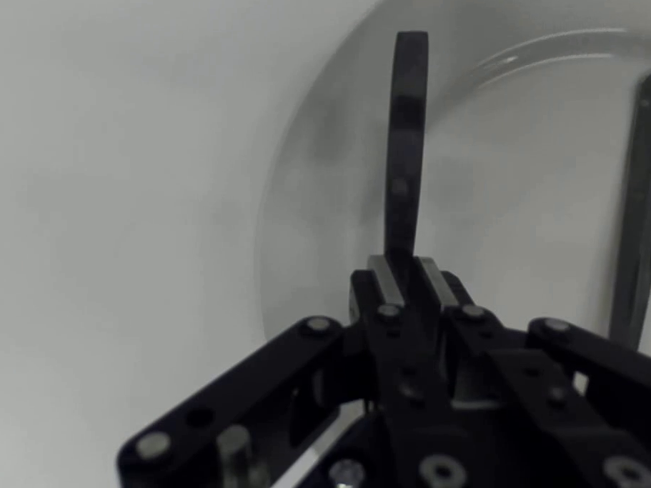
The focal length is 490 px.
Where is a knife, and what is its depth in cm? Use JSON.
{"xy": [406, 144], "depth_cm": 16.8}
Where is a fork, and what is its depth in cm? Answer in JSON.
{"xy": [644, 208], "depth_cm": 19.3}
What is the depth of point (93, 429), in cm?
23.3
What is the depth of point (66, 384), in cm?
23.2
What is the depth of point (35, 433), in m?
0.237
